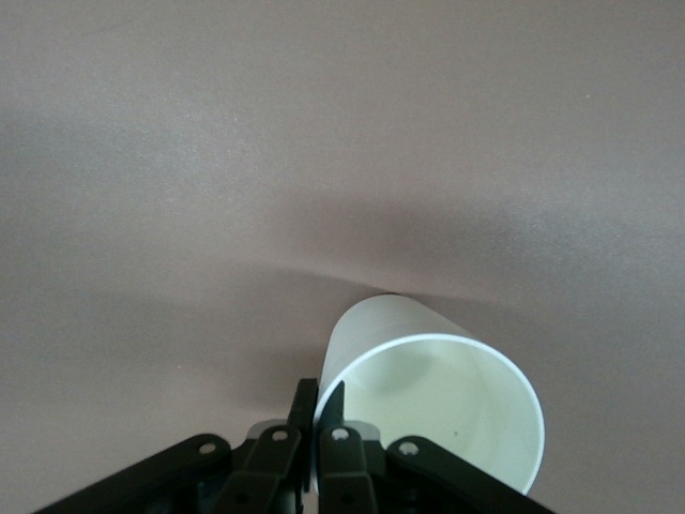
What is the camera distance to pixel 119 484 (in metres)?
0.096

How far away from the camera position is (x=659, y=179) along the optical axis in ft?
0.672

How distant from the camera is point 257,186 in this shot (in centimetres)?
20.0

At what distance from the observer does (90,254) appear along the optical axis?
0.204m

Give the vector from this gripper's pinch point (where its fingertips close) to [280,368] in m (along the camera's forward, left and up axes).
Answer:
(0.052, 0.024, 0.006)

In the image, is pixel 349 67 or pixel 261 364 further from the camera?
pixel 261 364

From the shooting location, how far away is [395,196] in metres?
0.203

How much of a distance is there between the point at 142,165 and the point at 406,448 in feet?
0.565

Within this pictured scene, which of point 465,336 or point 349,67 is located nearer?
point 465,336

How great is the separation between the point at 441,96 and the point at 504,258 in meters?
0.085

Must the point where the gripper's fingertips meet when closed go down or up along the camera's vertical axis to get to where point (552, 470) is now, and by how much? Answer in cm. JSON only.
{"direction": "down", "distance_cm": 5.5}

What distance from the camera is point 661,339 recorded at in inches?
8.61

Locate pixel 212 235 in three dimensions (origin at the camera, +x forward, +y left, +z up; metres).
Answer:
(0.204, 0.066, 0.013)

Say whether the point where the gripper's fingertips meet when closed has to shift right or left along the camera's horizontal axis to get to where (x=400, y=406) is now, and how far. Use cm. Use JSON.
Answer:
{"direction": "right", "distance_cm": 3.8}

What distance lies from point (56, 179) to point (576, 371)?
0.923ft

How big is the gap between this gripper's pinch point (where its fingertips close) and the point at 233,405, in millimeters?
75

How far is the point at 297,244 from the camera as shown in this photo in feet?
0.674

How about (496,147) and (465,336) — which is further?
(496,147)

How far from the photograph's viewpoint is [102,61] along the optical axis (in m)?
0.189

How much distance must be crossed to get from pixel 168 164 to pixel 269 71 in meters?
0.065

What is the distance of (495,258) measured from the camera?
0.209 m

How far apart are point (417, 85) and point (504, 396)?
14.2cm

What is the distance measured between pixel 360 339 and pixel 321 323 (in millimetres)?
72

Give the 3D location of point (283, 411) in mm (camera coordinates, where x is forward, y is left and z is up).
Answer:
(220, 33, -80)

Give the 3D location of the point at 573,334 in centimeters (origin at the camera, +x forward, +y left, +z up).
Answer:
(21.7, -12.0, -3.8)
